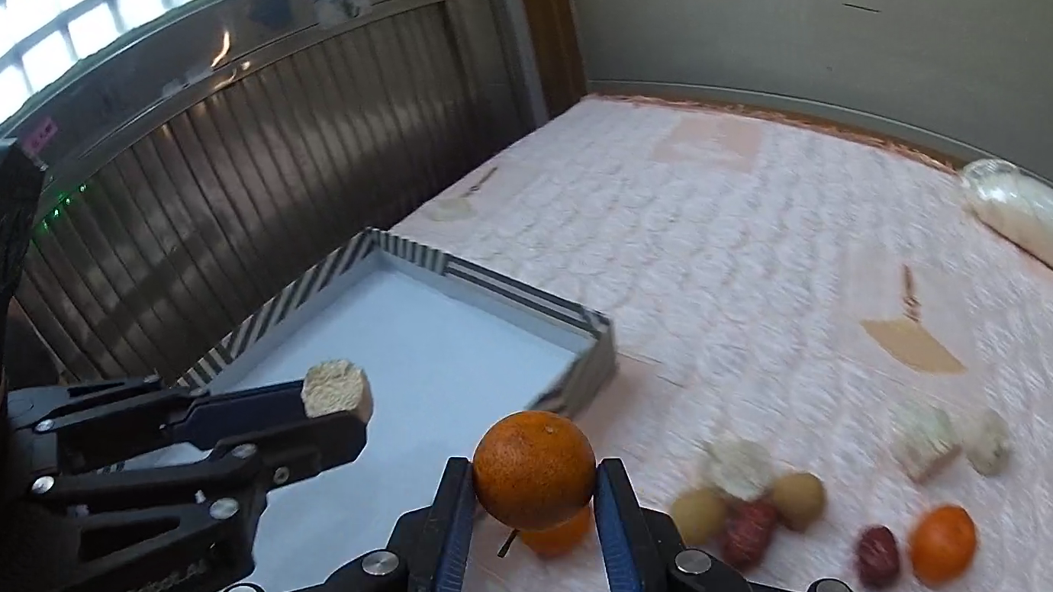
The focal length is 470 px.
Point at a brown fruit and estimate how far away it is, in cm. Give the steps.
Position in the image: (532, 464)
Edges: (473, 470), (594, 470)
Span in the image = 594 - 473 = 121 px
Real span ≈ 3.1 cm
Depth = focal length × real span / span in the image = 470 × 3.1 / 121 = 12.0 cm
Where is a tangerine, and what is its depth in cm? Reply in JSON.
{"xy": [558, 544], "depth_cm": 17.7}
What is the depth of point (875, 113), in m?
0.462
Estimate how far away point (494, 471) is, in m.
0.113
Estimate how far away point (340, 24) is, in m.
0.406
